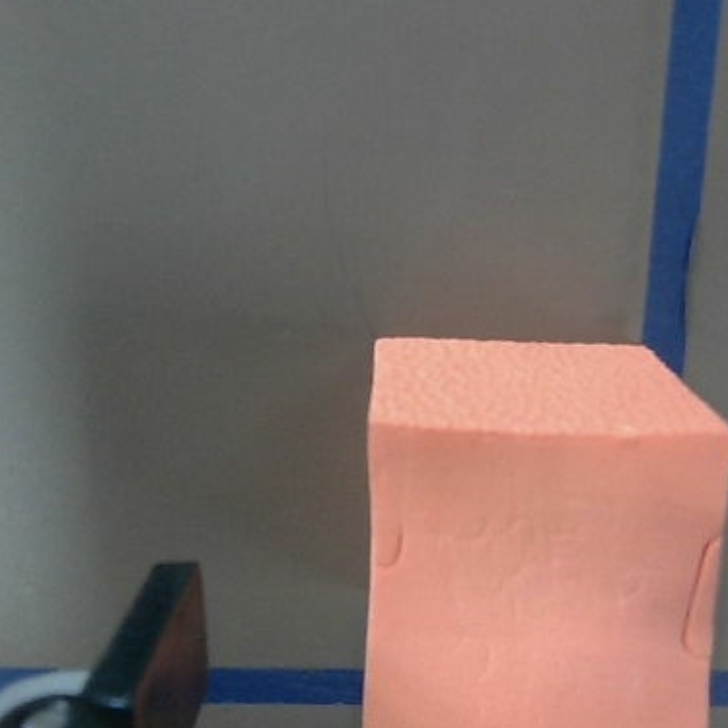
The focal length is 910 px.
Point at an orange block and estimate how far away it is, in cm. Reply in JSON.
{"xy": [551, 477], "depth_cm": 14.4}
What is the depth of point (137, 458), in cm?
21.1
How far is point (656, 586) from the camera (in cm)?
14.9
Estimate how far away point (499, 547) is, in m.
0.147
